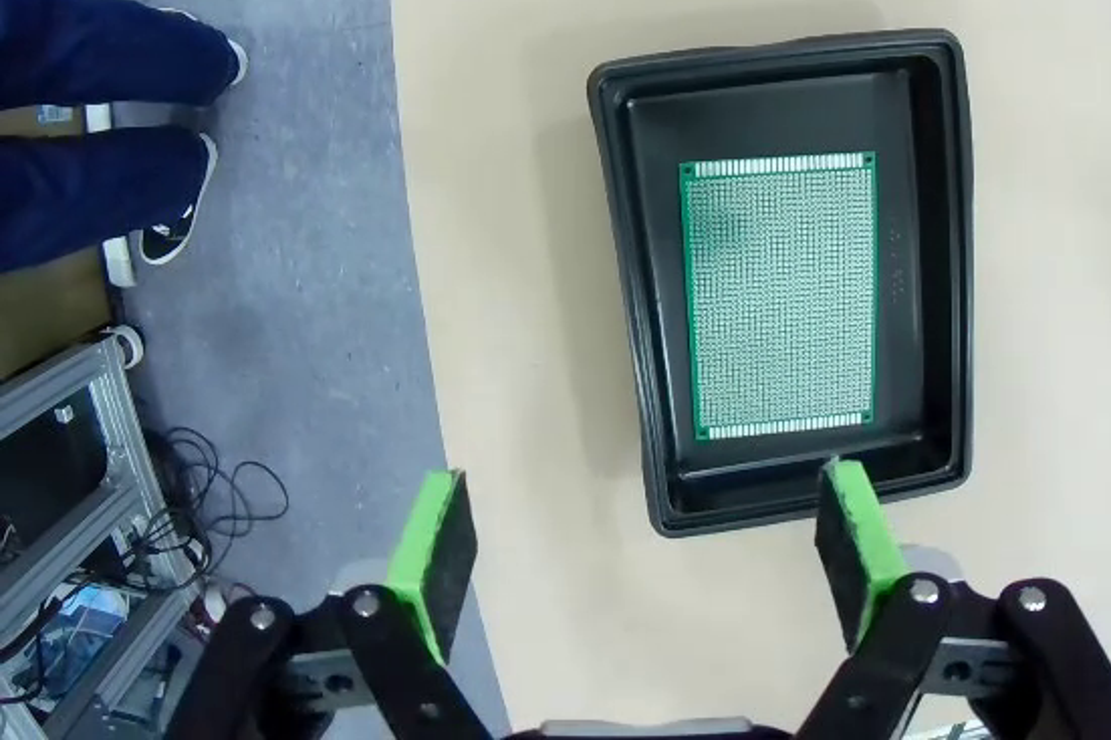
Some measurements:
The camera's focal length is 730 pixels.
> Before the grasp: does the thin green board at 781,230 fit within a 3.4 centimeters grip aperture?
no
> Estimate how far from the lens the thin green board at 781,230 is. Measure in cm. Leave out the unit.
28.6
